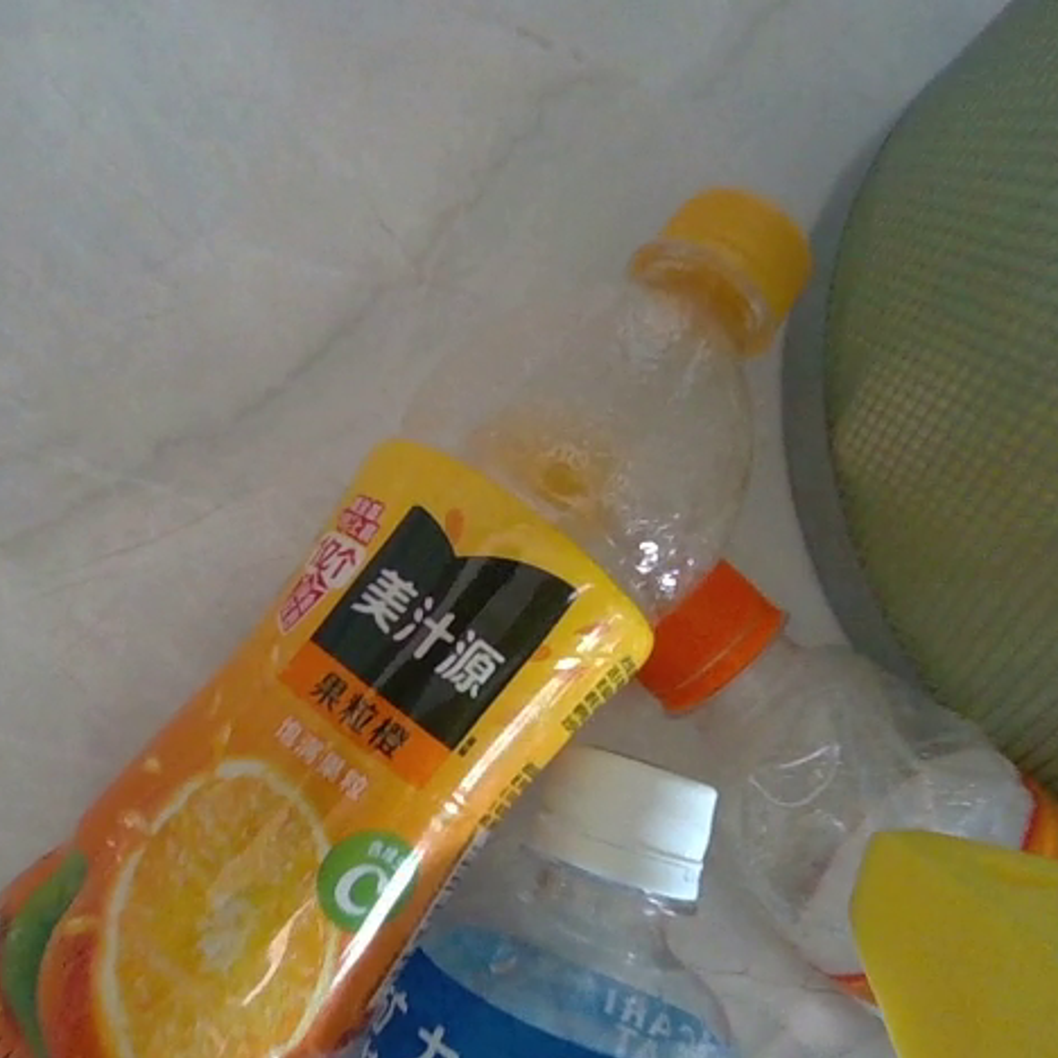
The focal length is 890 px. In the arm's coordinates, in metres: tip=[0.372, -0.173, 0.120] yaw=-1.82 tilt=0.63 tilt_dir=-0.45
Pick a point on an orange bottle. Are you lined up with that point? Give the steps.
Orange bottle: at (371, 772)
Where the gripper would land if lowered straight down: (367, 825)
Offset right in the picture ≈ 0.000 m
Offset up in the picture ≈ 0.007 m
Picture right, in the arm's axes = (cos(yaw), sin(yaw)) = (cos(-1.82), sin(-1.82)) = (-0.247, -0.969)
Picture up, in the arm's axes = (-sin(yaw), cos(yaw)) = (0.969, -0.247)
Move = offset right × picture right + offset up × picture up = 0.000 × (-0.247, -0.969) + 0.007 × (0.969, -0.247) = (0.007, -0.002) m
Goal = tip + move = (0.372, -0.173) + (0.007, -0.002) = (0.379, -0.175) m
Length of the move = √(0.007² + (-0.002)²) = 0.007 m
Lined up (within 0.02 m)? 0.007 < 0.02, so yes
